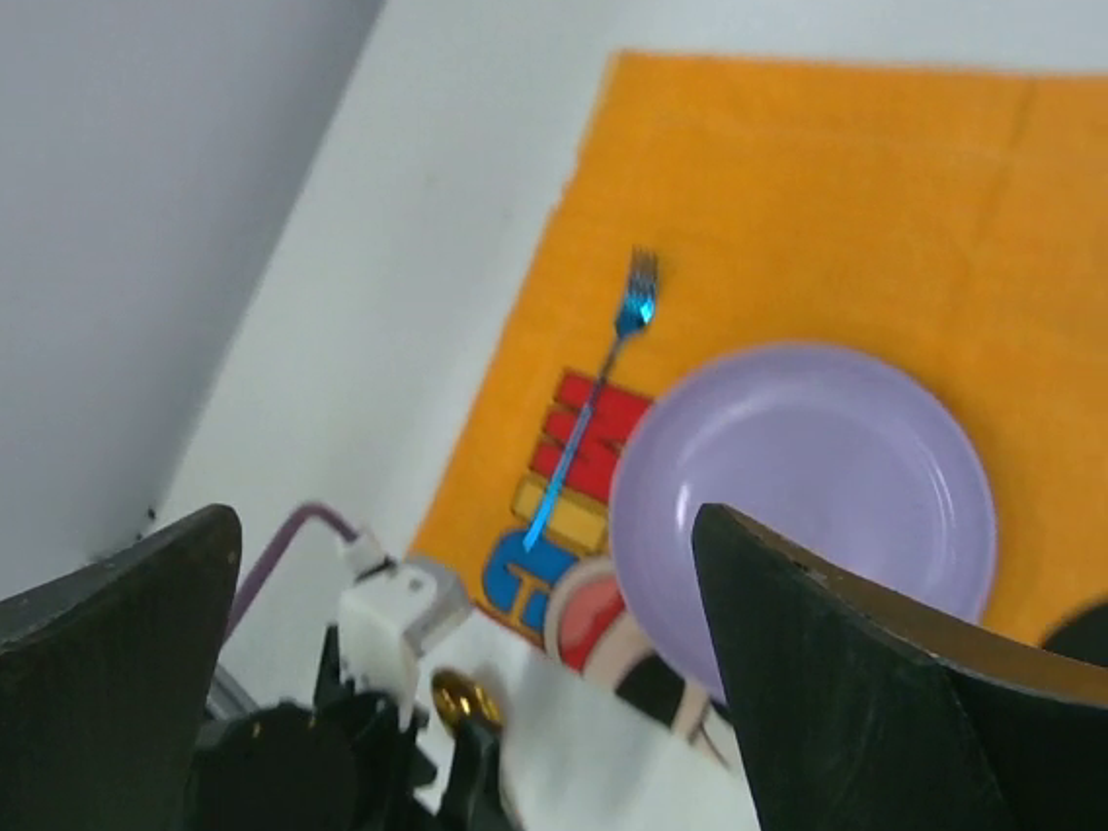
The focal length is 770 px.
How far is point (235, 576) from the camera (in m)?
0.147
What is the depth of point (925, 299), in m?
0.417
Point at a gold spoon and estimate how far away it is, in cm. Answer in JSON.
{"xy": [459, 699], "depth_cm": 50.2}
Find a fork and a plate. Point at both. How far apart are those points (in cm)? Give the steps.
Fork: at (636, 309), depth ≈ 51.2 cm
Plate: at (816, 437), depth ≈ 42.9 cm
Difference in the image plane ≈ 11.9 cm
Depth difference = 51.2 − 42.9 = 8.3 cm
Distance = √(difference in the image plane² + depth difference²) = √(11.9² + 8.3²) = 14.5 cm
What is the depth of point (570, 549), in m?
0.505
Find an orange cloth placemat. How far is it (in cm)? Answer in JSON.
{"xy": [910, 217], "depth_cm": 43.2}
